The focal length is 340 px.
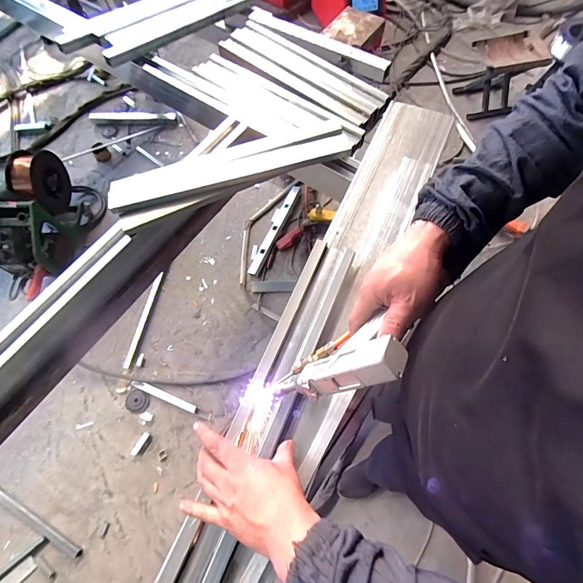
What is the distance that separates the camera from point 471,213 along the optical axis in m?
0.352

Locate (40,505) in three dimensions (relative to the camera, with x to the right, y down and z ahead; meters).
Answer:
(-0.879, 0.749, 1.198)

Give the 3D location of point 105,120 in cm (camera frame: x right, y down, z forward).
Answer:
(-104.8, -96.6, 192.8)

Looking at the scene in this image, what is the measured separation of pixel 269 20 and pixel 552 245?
1.261 metres

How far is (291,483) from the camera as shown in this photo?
38.5 centimetres

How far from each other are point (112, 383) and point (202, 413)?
0.389 metres

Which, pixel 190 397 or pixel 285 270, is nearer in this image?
pixel 190 397

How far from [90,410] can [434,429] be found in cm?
145.5

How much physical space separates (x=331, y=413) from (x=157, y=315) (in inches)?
47.07

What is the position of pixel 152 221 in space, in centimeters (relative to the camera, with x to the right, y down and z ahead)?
(-30.4, -15.3, 75.0)

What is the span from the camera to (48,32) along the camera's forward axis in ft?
3.996

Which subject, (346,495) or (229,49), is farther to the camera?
(346,495)

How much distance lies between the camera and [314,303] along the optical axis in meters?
0.573

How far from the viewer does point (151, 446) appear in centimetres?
125.4

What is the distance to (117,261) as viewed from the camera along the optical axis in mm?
768

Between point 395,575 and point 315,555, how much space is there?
0.071 meters

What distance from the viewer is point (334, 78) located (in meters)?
0.988

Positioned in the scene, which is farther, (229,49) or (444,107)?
(444,107)

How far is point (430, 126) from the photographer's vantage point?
753mm

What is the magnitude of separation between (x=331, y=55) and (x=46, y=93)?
6.202 feet

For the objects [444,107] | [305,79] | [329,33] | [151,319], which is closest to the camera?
[305,79]

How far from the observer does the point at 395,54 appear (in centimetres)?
208.5

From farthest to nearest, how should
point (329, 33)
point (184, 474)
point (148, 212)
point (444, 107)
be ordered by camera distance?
point (444, 107) → point (184, 474) → point (329, 33) → point (148, 212)
